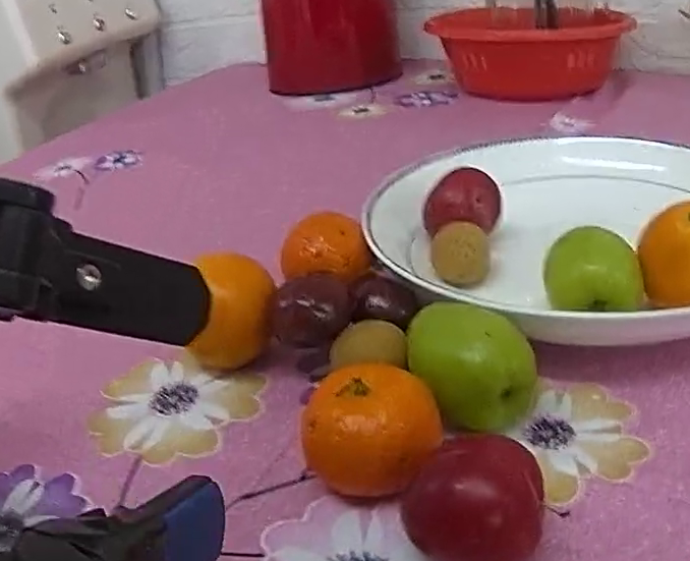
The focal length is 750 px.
larger camera distance the spot at (141, 186) or the spot at (607, 391):
the spot at (141, 186)
lens-to-spot at (414, 500) distance:
18.9 centimeters
depth gap the spot at (237, 227) vs the spot at (312, 354):
12.9 centimeters
